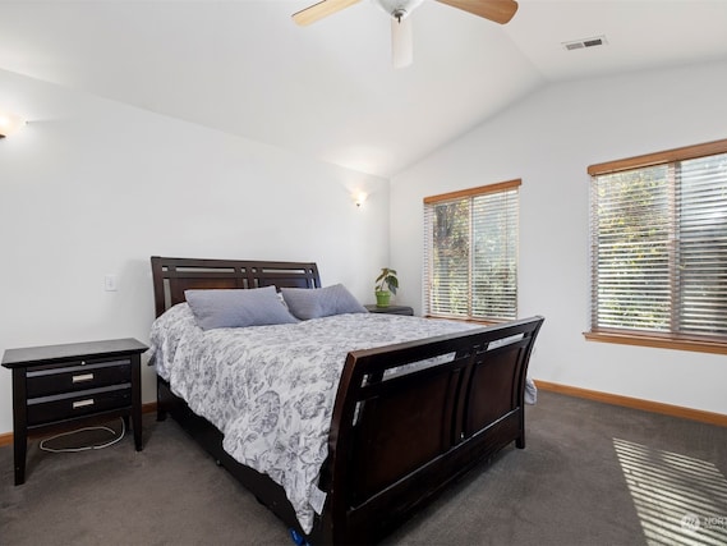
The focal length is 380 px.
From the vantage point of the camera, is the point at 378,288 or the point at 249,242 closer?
the point at 249,242

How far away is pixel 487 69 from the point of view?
3.37 metres

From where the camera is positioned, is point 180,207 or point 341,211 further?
point 341,211

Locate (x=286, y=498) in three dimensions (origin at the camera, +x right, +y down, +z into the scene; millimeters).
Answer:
(-316, 927, 1563)

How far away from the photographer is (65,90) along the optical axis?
2764 mm

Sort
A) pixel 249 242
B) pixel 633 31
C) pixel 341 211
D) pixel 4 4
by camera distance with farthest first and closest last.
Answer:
pixel 341 211
pixel 249 242
pixel 633 31
pixel 4 4

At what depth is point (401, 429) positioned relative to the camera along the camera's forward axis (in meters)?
1.60

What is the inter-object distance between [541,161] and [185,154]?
339cm

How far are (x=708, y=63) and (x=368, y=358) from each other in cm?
365

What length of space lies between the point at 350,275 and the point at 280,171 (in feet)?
4.91

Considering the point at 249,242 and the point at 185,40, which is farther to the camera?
the point at 249,242

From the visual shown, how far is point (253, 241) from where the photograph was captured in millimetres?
3810

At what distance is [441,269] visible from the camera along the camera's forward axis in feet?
15.7

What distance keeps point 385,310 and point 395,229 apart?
4.27ft

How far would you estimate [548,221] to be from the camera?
3752mm

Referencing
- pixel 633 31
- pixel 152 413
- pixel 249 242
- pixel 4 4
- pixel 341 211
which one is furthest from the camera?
pixel 341 211

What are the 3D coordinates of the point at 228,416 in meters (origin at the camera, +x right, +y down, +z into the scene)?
(-0.69, 0.73, 1.95)

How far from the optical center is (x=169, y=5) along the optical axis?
2277mm

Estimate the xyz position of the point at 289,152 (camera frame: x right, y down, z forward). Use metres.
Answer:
(-0.80, -1.30, 4.10)

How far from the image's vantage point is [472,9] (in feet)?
6.46

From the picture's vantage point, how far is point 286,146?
158 inches

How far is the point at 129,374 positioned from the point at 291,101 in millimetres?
2499

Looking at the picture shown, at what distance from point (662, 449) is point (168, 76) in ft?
14.1
